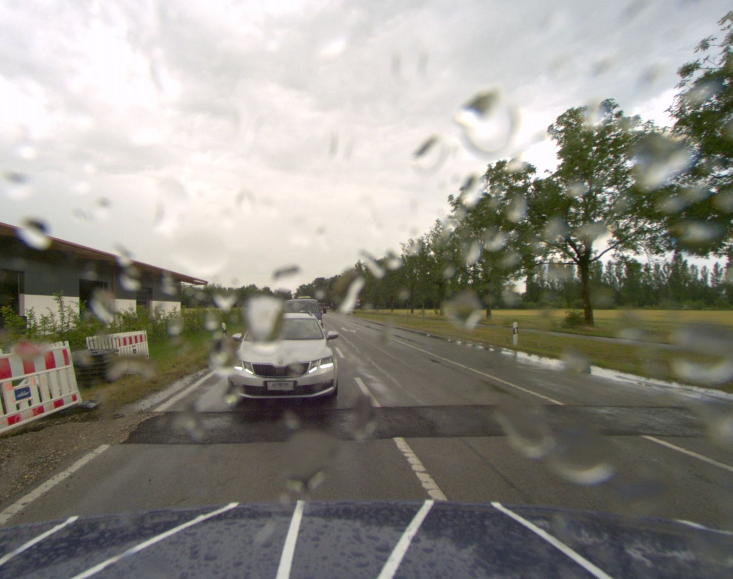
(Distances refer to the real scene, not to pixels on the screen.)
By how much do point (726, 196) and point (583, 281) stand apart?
9.81 meters

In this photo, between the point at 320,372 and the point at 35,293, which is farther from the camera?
the point at 35,293

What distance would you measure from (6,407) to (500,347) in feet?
49.3

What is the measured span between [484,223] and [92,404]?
1020 inches

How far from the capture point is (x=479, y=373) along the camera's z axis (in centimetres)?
957

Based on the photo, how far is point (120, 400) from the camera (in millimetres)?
6070

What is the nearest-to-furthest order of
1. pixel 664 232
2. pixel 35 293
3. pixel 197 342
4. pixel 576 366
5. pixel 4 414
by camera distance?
pixel 4 414, pixel 576 366, pixel 664 232, pixel 197 342, pixel 35 293

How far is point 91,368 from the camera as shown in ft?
26.6

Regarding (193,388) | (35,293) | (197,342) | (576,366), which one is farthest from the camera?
(35,293)

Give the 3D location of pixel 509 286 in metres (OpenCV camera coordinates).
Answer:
(13.02, -0.17, 39.20)

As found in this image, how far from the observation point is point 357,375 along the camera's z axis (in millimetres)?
8871

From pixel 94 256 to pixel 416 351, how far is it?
37.5 m

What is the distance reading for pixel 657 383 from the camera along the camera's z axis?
9.11m

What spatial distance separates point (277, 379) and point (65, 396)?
11.0ft

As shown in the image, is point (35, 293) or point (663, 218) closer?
point (663, 218)

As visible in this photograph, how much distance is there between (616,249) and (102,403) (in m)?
28.8

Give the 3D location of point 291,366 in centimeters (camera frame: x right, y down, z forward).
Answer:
(-117, 117, 558)

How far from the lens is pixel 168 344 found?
58.0 feet

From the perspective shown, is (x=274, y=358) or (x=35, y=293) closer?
(x=274, y=358)

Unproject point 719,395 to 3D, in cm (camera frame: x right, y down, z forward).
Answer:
(624, 197, 803)

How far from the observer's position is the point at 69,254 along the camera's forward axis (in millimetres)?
33811

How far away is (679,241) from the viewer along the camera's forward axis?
15552 millimetres

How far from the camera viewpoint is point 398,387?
298 inches
